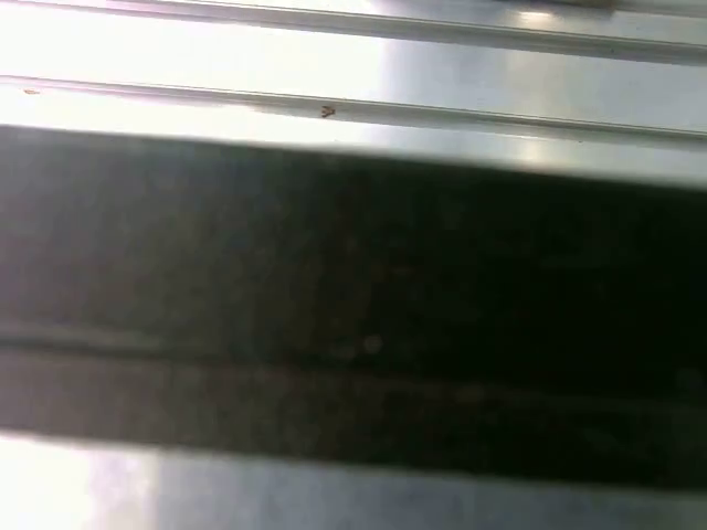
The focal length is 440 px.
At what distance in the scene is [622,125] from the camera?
7.67 inches

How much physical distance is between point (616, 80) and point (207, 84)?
0.602ft

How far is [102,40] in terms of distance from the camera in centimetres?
19.4

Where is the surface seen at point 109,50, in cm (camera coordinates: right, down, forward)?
(-10.8, -9.8, 19.3)

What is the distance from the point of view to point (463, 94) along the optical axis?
19.4cm

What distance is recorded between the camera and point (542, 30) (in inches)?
7.66

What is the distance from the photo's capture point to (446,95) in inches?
7.65

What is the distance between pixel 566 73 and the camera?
0.195 m

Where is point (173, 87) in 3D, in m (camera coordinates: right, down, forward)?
(-0.078, -0.081, 0.193)

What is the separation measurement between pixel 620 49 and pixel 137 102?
21.7cm

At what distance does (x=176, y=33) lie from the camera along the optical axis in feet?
0.636

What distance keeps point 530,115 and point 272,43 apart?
0.119 meters

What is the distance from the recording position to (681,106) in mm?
195

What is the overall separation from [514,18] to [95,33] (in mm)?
187

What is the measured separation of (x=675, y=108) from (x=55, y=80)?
27.8cm

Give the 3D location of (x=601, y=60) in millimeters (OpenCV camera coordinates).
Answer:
(113, -95, 195)

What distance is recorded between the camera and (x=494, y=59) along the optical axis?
19.5cm

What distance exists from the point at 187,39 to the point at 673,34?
21.9cm
